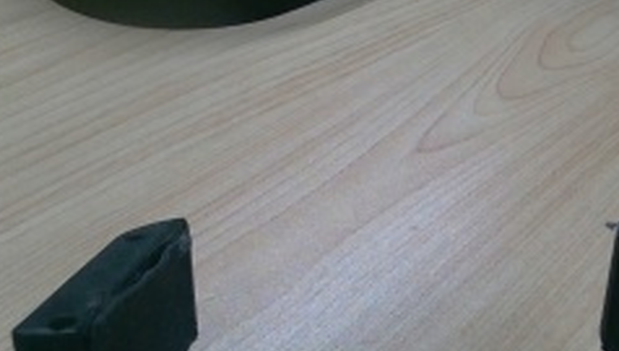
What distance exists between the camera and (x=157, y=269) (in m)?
0.083

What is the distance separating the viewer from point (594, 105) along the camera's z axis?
21.1cm

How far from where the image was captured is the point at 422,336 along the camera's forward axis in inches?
5.55

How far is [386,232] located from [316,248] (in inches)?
0.85

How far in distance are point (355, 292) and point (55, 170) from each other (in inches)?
4.00

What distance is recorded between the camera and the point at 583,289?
0.151 metres

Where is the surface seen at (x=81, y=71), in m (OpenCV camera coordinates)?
(-0.084, -0.038, 0.218)

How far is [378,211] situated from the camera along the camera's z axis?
0.171 metres

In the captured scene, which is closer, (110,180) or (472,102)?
(110,180)

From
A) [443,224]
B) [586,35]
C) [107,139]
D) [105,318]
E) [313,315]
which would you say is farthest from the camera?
[586,35]

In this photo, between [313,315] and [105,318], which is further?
[313,315]

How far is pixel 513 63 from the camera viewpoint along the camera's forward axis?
0.228m

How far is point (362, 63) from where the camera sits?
226 mm

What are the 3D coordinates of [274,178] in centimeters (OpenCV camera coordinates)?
(-1.1, 0.1, 18.0)

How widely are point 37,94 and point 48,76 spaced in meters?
0.011

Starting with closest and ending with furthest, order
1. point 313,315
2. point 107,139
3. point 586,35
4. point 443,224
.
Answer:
point 313,315
point 443,224
point 107,139
point 586,35

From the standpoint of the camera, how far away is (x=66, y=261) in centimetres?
15.7

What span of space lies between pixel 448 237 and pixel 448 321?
0.028 m

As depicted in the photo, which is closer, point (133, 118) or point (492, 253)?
point (492, 253)

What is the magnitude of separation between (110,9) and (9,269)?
12.2cm

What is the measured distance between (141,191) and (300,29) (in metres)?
0.105

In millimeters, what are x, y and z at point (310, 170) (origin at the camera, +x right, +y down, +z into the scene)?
(1, -1, 183)

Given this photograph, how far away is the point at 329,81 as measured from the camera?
0.217 meters
